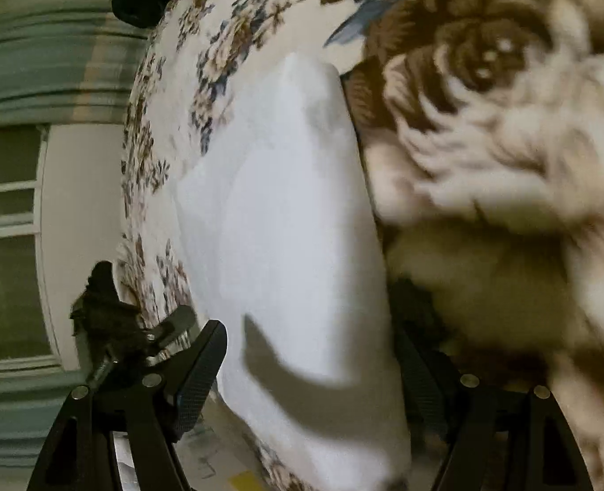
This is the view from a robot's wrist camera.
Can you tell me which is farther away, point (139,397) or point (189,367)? point (189,367)
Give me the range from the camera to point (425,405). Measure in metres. 0.070 metres
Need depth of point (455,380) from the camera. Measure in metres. 0.065 metres
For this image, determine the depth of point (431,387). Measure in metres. 0.069 metres
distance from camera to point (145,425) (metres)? 0.050 metres
